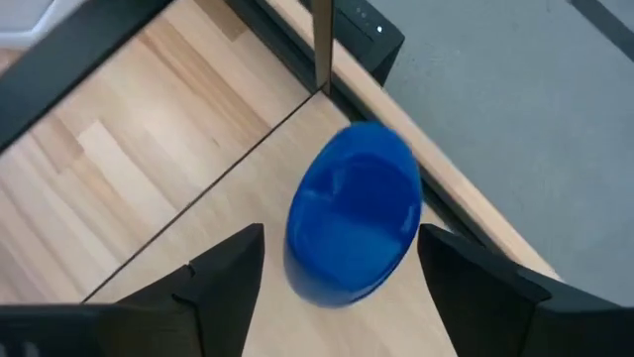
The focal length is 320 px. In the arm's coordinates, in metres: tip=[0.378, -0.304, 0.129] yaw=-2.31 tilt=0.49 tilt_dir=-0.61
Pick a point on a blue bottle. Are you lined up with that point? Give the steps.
Blue bottle: pixel (354, 212)
Going straight down, the gripper lands at: (344, 235)
Offset right in the image ≈ 0.002 m
Offset up in the image ≈ 0.008 m
Image right, in the arm's axes = (cos(yaw), sin(yaw)) = (cos(-2.31), sin(-2.31)) = (-0.674, -0.739)
Image up, in the arm's axes = (-sin(yaw), cos(yaw)) = (0.739, -0.674)
Move = offset right × image right + offset up × image up = 0.002 × (-0.674, -0.739) + 0.008 × (0.739, -0.674) = (0.005, -0.007) m
Goal = tip + move = (0.378, -0.304) + (0.005, -0.007) = (0.383, -0.311) m
Length of the move = √(0.005² + (-0.007)²) = 0.009 m
Lined up (within 0.02 m)? 0.009 < 0.02, so yes
